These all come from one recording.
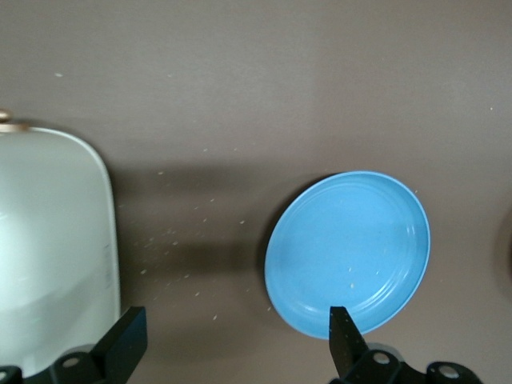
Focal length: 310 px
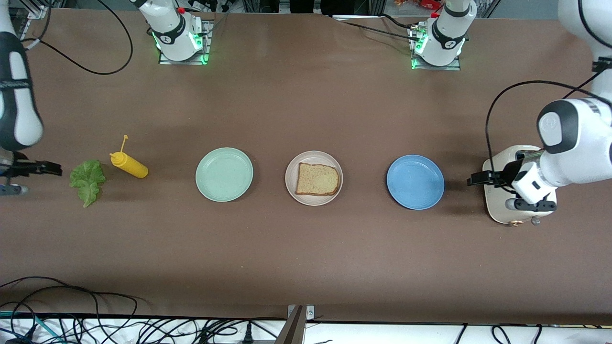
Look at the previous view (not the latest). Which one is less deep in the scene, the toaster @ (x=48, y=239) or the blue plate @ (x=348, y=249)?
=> It's the toaster.
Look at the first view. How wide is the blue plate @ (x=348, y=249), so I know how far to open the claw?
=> About 200 mm across.
